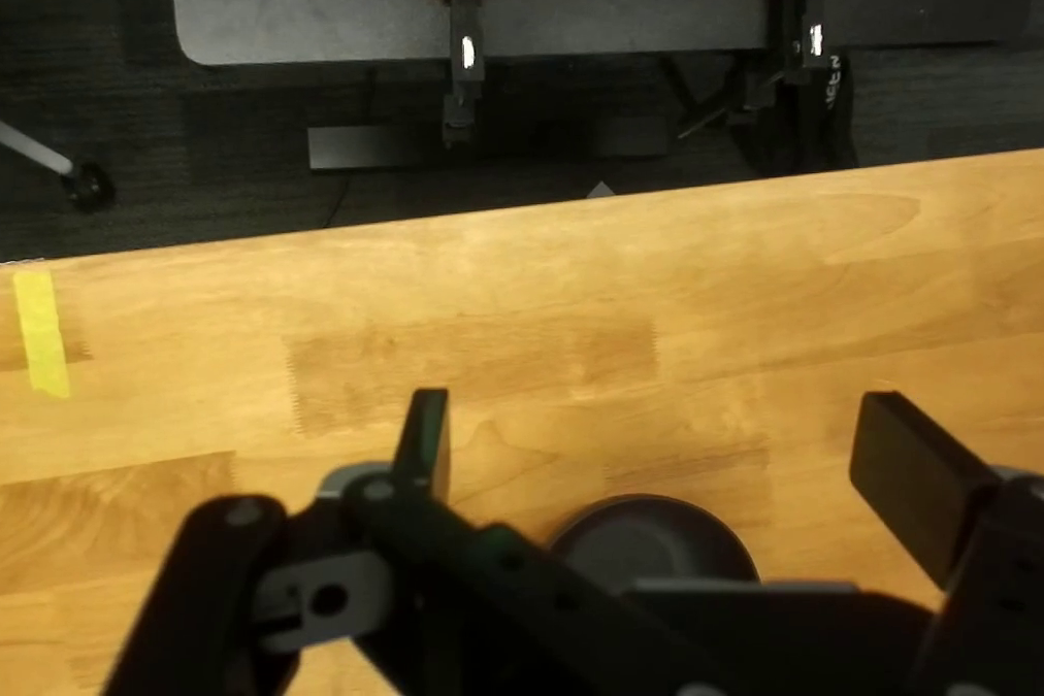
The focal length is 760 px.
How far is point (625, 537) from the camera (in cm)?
57.4
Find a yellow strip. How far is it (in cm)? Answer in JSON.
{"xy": [34, 287], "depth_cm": 52.8}
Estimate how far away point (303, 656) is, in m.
0.556
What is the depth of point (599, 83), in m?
1.335
